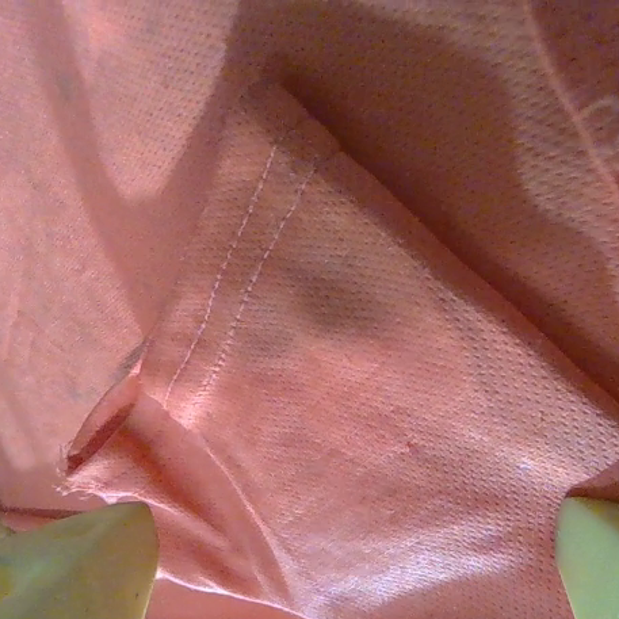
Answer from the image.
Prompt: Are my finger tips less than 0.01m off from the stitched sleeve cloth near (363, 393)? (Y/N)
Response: N

